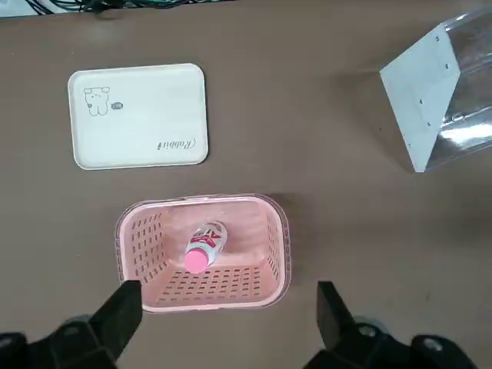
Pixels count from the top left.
Q: Suppose the robot's fingers can barely span the pink basket at 248,276. Would they span the pink cap at 195,261?
A: yes
Q: Suppose the pink basket at 248,276 gets the label 'smaller item' and the pink cap at 195,261 gets 'larger item'. Is that labeling mistaken?
A: yes
